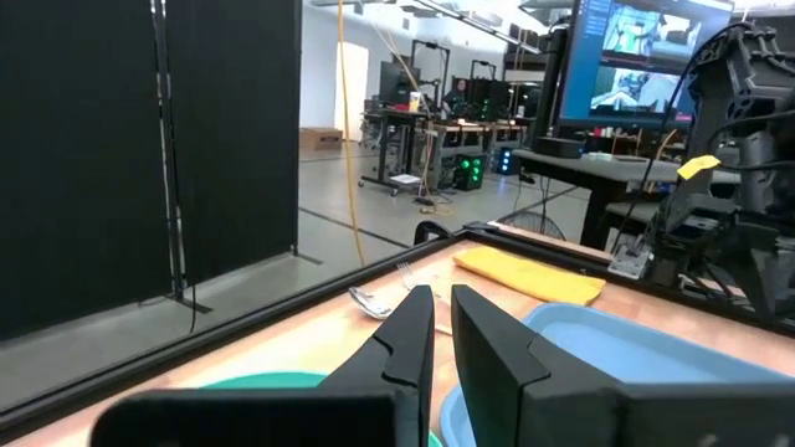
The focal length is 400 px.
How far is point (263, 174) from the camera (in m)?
2.420
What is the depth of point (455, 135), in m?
5.063
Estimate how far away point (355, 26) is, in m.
5.270
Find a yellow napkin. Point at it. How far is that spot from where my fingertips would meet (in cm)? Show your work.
Where the fingertips would meet: pixel (438, 298), depth ≈ 11.0 cm
Yellow napkin: pixel (550, 284), depth ≈ 65.7 cm
Forward = object depth − fingertip depth = 65.7 − 11.0 = 54.7 cm
Right of the fingertips ≈ 23.5 cm
Down from the fingertips ≈ 7.5 cm
Straight-line distance = √(forward² + right² + down²) = √(54.7² + 23.5² + 7.5²) = 60.0 cm
